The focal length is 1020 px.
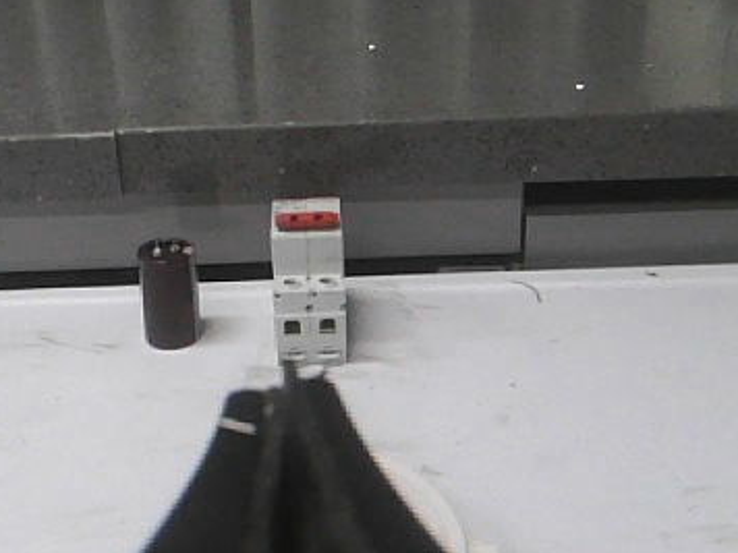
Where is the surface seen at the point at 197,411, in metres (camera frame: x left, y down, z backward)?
(0.080, 0.063, -0.480)

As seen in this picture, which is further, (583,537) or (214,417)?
(214,417)

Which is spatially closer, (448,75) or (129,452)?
(129,452)

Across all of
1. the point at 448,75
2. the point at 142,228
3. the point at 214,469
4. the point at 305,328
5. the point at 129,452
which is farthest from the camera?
the point at 448,75

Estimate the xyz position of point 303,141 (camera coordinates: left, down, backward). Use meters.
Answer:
(0.036, -0.074, -0.560)

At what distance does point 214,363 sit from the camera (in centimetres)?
51.6

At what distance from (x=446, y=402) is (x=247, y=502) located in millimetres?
403

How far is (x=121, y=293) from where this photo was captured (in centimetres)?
58.4

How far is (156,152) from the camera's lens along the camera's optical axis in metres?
0.558

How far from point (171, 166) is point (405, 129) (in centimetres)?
13.3

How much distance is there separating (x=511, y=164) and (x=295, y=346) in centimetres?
16.3

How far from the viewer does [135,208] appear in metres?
0.580

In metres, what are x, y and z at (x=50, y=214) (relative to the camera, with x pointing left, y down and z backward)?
(0.184, -0.035, -0.578)

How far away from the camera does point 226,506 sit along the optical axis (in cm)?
8.7

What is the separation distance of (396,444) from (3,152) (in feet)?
0.890

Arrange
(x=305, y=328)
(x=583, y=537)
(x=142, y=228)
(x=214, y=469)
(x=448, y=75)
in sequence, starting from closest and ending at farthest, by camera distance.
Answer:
1. (x=214, y=469)
2. (x=583, y=537)
3. (x=305, y=328)
4. (x=142, y=228)
5. (x=448, y=75)

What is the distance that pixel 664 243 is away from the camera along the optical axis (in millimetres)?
617

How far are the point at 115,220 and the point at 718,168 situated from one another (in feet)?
1.106

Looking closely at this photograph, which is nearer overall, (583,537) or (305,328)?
(583,537)

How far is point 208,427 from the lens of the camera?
469 mm

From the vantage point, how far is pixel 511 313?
1.834ft

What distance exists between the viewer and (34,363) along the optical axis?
51.6 cm

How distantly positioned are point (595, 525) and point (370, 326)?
0.569 feet
